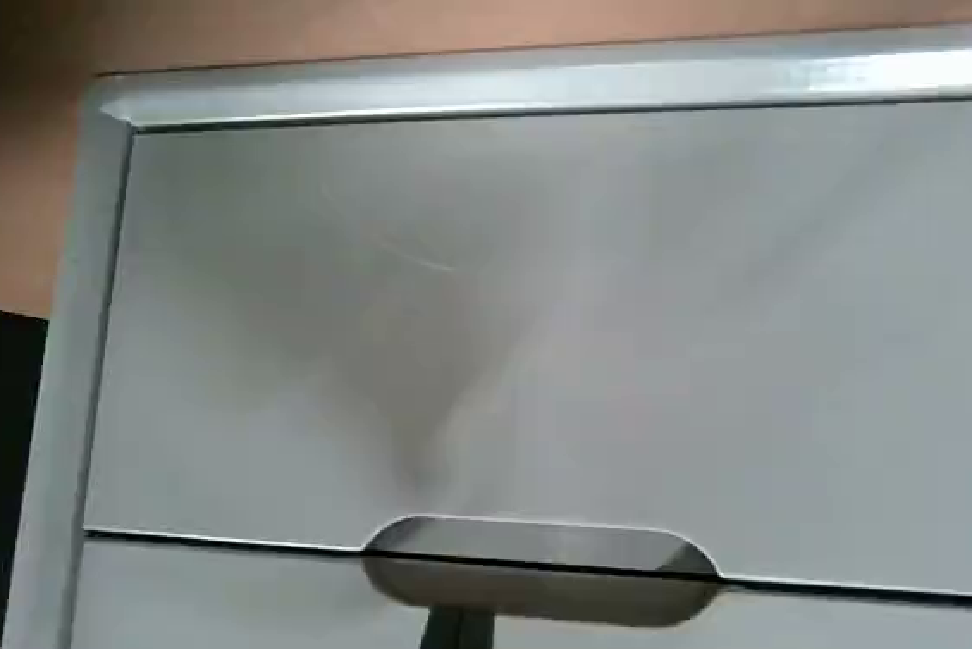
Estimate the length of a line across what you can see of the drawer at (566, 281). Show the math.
Real size ≈ 13.2 cm
Edges: (566, 116), (566, 524)
Size in the image = 524 − 116 = 408 px
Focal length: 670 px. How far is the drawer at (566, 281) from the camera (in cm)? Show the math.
Distance from the camera = focal length × real size ÷ size in the image = 670 × 13.2 ÷ 408 = 21.7 cm
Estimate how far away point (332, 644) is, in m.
0.208
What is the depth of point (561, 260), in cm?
21.3
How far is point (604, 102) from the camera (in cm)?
21.5
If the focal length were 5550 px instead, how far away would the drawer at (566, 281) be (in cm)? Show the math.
Distance from the camera = focal length × real size ÷ size in the image = 5550 × 13.2 ÷ 408 = 179.6 cm
